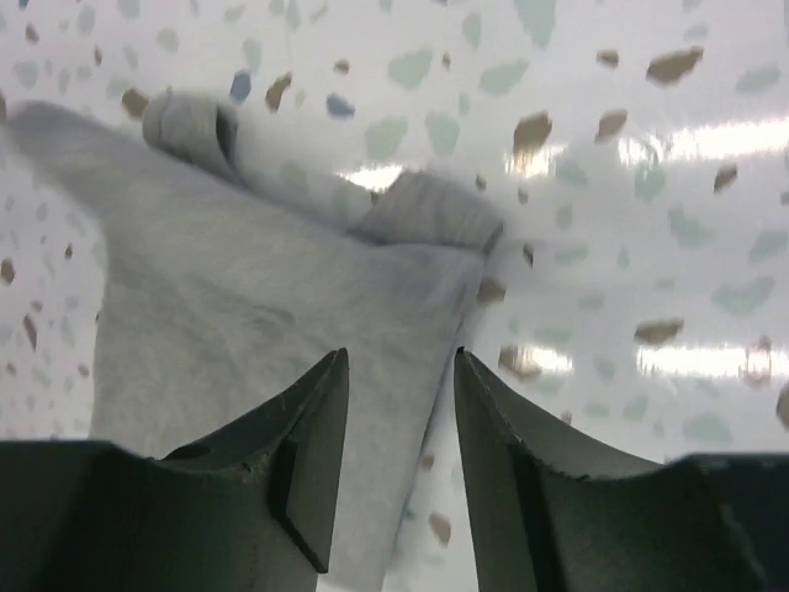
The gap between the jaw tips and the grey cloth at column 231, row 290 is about 15 centimetres.
